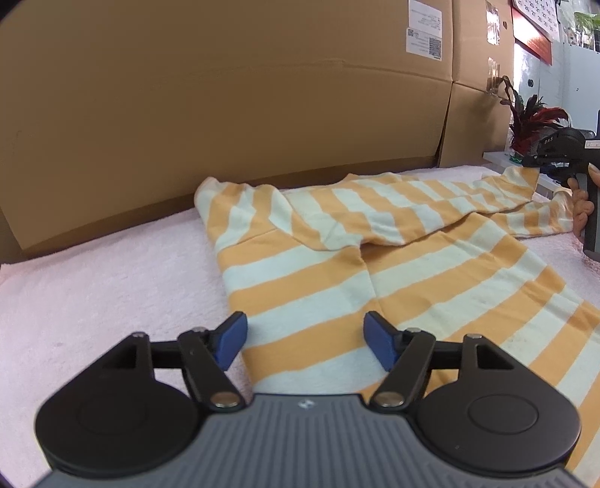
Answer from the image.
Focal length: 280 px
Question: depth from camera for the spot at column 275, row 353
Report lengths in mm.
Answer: I'd say 146 millimeters.

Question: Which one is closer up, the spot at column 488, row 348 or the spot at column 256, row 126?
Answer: Pretty sure it's the spot at column 488, row 348.

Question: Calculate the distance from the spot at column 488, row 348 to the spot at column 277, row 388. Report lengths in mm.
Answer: Around 98 millimeters.

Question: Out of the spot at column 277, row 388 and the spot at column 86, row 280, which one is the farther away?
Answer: The spot at column 86, row 280 is farther.

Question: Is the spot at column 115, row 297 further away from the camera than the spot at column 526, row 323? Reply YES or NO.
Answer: YES

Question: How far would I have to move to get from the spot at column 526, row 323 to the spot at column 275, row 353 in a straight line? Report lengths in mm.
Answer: Around 168 millimeters, point to point.

